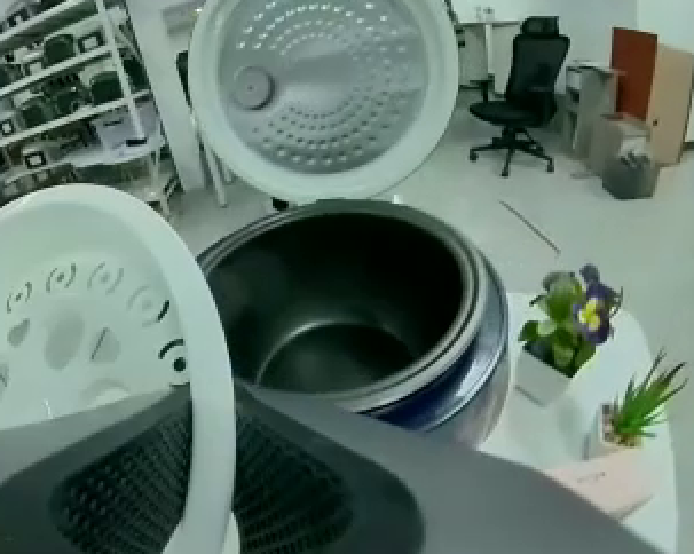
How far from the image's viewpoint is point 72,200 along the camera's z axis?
4.38 inches

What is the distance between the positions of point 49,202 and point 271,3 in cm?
29.0

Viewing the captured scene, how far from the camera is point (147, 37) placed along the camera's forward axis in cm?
207.2

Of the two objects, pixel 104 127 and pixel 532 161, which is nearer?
pixel 104 127

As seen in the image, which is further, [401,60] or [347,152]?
[347,152]

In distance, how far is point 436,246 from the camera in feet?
1.028

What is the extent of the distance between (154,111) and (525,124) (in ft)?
9.801

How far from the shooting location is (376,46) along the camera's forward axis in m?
0.298

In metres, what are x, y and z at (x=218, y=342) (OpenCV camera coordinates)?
(-0.037, 0.021, 0.100)

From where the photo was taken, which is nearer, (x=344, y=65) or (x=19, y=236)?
(x=19, y=236)

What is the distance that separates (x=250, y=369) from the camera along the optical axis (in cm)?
35.6

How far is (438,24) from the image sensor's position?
0.277m

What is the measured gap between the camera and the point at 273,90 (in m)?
0.319

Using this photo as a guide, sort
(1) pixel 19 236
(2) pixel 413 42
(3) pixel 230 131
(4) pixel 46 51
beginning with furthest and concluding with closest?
(4) pixel 46 51, (3) pixel 230 131, (2) pixel 413 42, (1) pixel 19 236

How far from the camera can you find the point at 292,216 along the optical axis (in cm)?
36.0

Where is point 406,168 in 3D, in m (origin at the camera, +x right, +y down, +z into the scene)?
(0.064, -0.108, 0.355)

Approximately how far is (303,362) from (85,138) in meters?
3.372

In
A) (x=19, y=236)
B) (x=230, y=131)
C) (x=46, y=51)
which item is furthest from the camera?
(x=46, y=51)

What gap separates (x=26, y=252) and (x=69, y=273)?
28 mm

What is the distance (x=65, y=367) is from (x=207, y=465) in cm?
9.4

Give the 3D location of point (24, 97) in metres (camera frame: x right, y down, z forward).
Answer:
(-2.855, -1.636, 1.957)

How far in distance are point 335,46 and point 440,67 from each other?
0.333ft

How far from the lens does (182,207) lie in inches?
103.53
